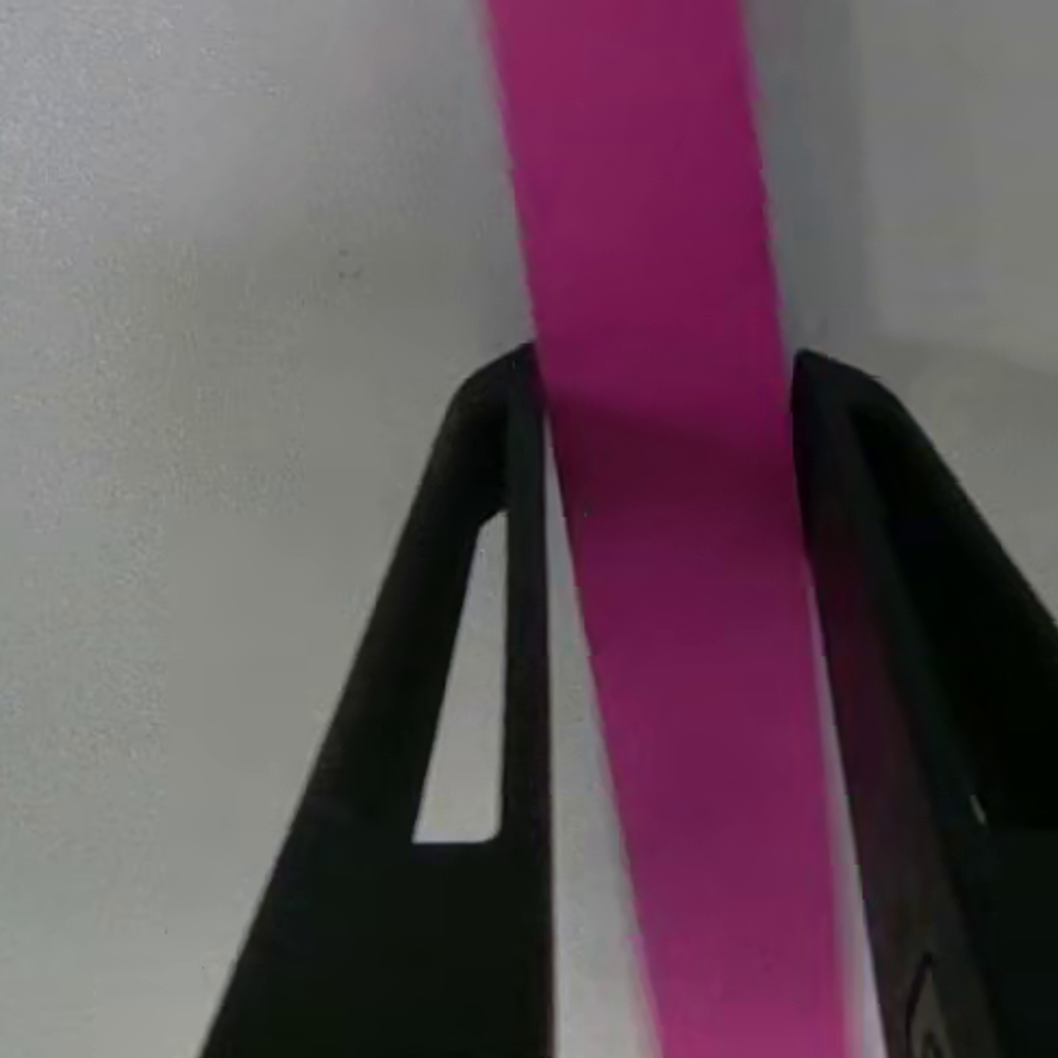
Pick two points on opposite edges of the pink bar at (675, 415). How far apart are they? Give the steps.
Real span ≈ 1.9 cm
Edges: (552, 434), (788, 399)
Apparent span = √((788 − 552)² + (434 − 399)²) = 239 px
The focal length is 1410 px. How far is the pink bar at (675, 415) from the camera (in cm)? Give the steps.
Depth = focal length × real span ÷ apparent span = 1410 × 1.9 ÷ 239 = 11.2 cm
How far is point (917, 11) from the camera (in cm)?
11.8
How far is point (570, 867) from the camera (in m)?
0.139
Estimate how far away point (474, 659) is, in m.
0.135
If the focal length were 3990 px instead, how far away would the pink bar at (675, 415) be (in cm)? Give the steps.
Depth = focal length × real span ÷ apparent span = 3990 × 1.9 ÷ 239 = 31.7 cm
